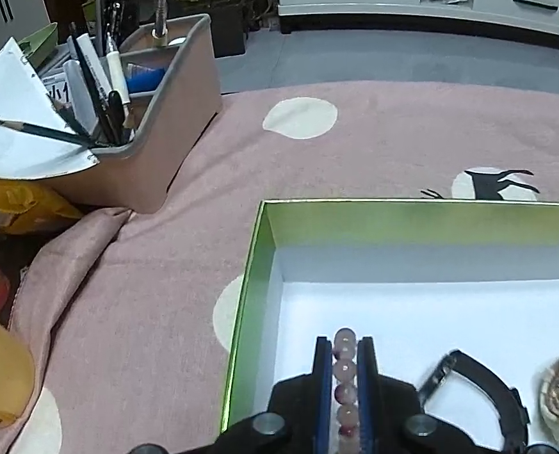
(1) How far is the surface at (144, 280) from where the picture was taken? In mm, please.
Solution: 265 millimetres
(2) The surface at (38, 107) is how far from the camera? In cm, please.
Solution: 27.5 centimetres
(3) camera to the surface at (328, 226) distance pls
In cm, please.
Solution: 20.2 centimetres
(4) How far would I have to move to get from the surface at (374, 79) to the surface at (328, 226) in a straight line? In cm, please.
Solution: 124.5 centimetres
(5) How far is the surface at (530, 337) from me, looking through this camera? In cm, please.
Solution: 19.3 centimetres
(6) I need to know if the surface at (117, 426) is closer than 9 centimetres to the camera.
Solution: Nope
